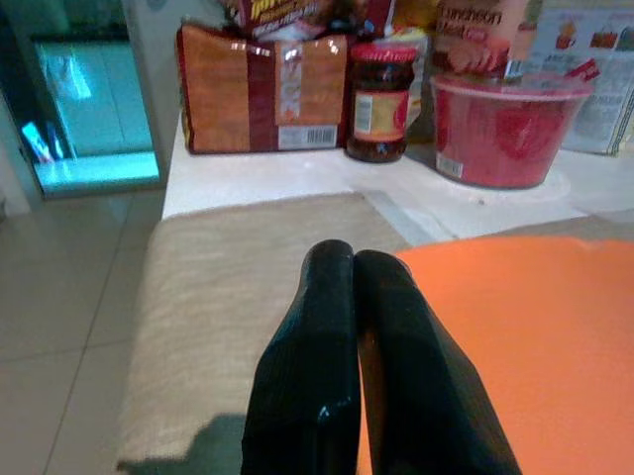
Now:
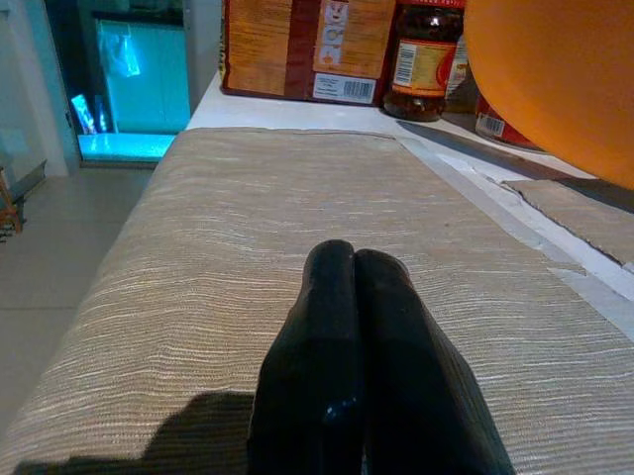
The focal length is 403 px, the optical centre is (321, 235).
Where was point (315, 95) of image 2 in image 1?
[281, 146]
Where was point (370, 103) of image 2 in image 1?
[334, 146]
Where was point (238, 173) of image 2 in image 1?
[225, 276]
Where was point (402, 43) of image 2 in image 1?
[358, 95]
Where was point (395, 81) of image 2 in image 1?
[356, 128]
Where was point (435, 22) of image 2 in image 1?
[386, 77]
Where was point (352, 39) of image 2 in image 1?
[309, 91]
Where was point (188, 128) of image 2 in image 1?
[165, 212]
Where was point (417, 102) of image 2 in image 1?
[379, 147]
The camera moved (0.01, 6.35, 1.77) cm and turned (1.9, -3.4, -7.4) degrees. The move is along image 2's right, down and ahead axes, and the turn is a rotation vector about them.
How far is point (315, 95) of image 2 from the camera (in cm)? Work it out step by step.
Match in image 1: (281, 146)
Lens distortion: small
With the camera's turn undone = (281, 146) rotated by (-1.9, 3.4, 7.4) degrees = (316, 157)
Parallax in y = 157 - 95 = 62 px
Pixels from centre = 157 - 235 = -78 px
Depth = (focal length * move down - pixels from centre * move ahead) / parallax = (403 * 6.35 - (-78) * 1.77) / 62 = (2559.05 - (-138.06)) / 62 = 2697.11 / 62 = 43.5 cm
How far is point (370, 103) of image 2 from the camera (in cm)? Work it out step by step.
Match in image 1: (334, 146)
Lens distortion: small
With the camera's turn undone = (334, 146) rotated by (-1.9, 3.4, 7.4) degrees = (368, 163)
Parallax in y = 163 - 103 = 60 px
Pixels from centre = 163 - 235 = -72 px
Depth = (focal length * move down - pixels from centre * move ahead) / parallax = (403 * 6.35 - (-72) * 1.77) / 60 = (2559.05 - (-127.44)) / 60 = 2686.49 / 60 = 44.8 cm
